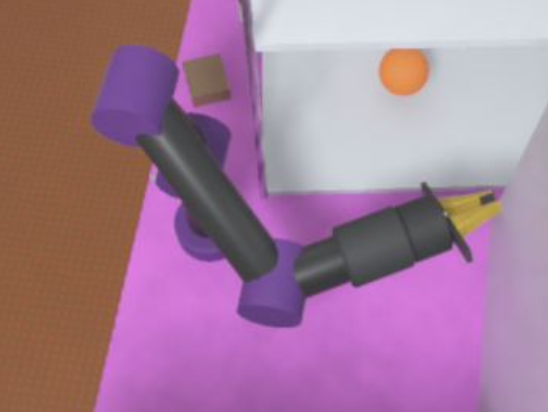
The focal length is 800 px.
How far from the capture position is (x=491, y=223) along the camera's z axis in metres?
0.973

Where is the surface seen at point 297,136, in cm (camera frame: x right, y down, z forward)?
(3.1, -9.0, 103.2)

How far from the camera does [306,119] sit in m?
1.043

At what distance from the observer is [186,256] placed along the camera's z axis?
3.199 ft

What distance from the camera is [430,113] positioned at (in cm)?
104.2

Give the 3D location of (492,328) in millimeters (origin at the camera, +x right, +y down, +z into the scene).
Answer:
(241, 135, 867)

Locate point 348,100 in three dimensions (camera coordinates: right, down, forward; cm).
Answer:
(10.0, -14.0, 105.4)

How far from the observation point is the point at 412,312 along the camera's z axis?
934 mm

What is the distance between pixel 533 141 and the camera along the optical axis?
2.603ft

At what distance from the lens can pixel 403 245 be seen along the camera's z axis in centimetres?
75.4

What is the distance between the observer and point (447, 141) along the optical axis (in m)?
1.023

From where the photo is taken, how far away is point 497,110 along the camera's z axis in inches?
41.00
